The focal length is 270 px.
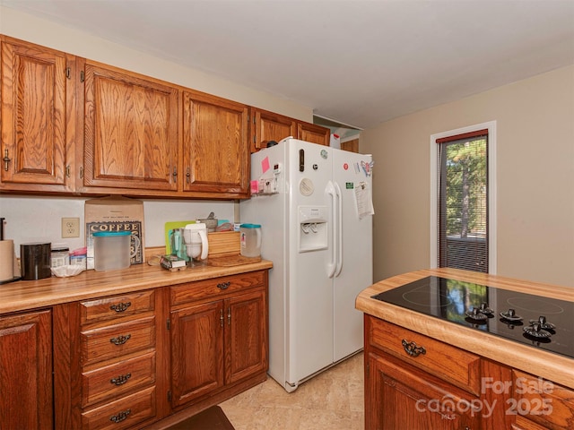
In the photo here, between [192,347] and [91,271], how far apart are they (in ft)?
2.68

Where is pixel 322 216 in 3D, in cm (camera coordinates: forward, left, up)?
(205, -27, -1)

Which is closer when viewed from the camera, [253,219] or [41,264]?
[41,264]

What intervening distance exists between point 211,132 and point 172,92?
1.17 ft

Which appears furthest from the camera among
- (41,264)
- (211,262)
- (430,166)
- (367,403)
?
(430,166)

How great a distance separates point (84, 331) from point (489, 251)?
3.16 m

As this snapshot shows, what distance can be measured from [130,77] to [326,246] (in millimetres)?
1773

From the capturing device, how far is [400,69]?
2.12m

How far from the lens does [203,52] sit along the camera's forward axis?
6.19 feet

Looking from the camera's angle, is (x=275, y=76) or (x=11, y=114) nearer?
(x=11, y=114)

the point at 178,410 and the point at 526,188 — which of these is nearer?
the point at 178,410

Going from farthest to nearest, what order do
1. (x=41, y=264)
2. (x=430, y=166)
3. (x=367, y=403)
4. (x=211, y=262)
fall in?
(x=430, y=166) > (x=211, y=262) > (x=41, y=264) > (x=367, y=403)

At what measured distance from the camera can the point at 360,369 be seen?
222 centimetres

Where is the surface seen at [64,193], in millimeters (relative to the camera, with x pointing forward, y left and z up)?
(1553, 1301, 128)

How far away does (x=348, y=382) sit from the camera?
2062 millimetres

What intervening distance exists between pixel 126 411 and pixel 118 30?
7.40ft

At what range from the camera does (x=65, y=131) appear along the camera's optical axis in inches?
59.2

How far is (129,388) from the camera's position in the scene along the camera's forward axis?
58.0 inches

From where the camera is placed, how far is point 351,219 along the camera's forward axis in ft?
7.48

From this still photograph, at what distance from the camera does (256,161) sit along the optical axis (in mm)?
2207

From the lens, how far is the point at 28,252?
149cm

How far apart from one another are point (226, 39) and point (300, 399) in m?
2.50

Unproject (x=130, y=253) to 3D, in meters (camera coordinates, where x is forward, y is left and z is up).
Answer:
(1.92, 1.13, -0.28)
